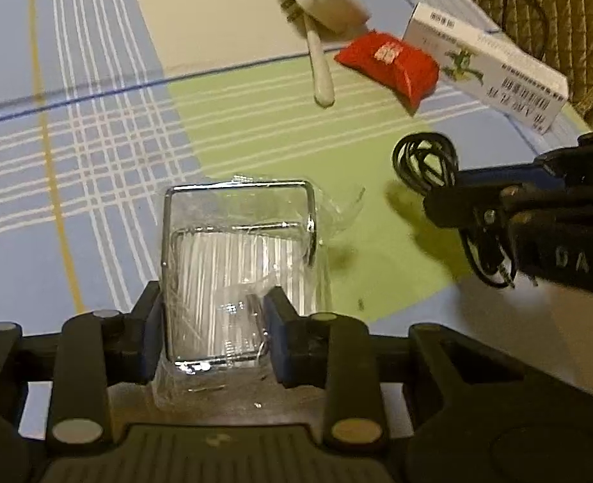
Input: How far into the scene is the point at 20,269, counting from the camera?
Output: 18.9 centimetres
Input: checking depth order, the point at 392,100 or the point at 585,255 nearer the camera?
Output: The point at 585,255
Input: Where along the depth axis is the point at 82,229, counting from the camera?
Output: 20.6 centimetres
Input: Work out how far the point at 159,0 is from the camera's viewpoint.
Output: 29.6 centimetres
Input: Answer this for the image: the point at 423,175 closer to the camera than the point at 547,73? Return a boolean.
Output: True
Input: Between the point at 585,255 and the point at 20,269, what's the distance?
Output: 21.7 centimetres
